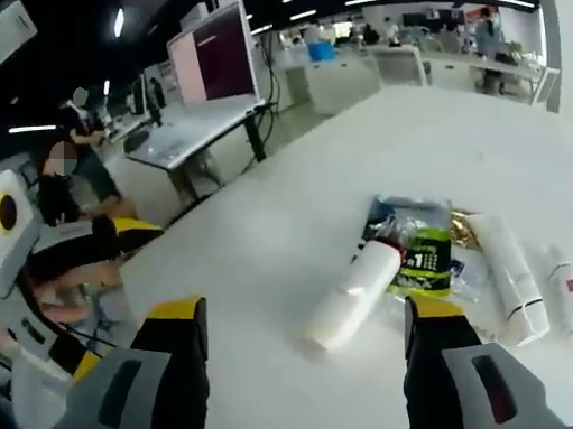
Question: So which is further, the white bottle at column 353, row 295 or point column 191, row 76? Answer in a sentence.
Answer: Between the white bottle at column 353, row 295 and point column 191, row 76, the more distant from the lens is point column 191, row 76.

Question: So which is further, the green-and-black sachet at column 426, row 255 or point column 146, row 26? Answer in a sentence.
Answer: Between the green-and-black sachet at column 426, row 255 and point column 146, row 26, the more distant from the lens is point column 146, row 26.

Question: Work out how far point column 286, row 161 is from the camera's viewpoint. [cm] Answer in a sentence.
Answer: In this image, the depth of point column 286, row 161 is roughly 51.3 cm.

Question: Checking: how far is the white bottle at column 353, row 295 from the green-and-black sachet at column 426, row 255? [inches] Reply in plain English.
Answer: Straight-line distance, the white bottle at column 353, row 295 to the green-and-black sachet at column 426, row 255: 4.4 in.

